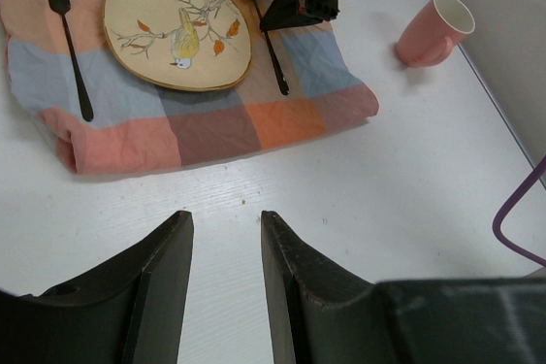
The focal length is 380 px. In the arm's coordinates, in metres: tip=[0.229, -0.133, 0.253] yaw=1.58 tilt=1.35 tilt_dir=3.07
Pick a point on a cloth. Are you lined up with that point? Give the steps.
Cloth: at (208, 127)
Spot straight below the gripper: (147, 301)
Offset right in the picture ≈ 0.050 m
Offset up in the picture ≈ 0.198 m
Picture right, in the arm's axes = (cos(yaw), sin(yaw)) = (cos(1.58), sin(1.58)) = (-0.009, 1.000)
Picture up, in the arm's axes = (-sin(yaw), cos(yaw)) = (-1.000, -0.009)
Move = offset right · picture right + offset up · picture up = 0.050 · (-0.009, 1.000) + 0.198 · (-1.000, -0.009) = (-0.198, 0.048) m
New position = tip + move = (0.229, -0.133) + (-0.198, 0.048) = (0.031, -0.085) m
Length of the move = √((-0.198)² + 0.048²) = 0.204 m
Lined up (within 0.02 m)? 0.204 ≥ 0.02, so no
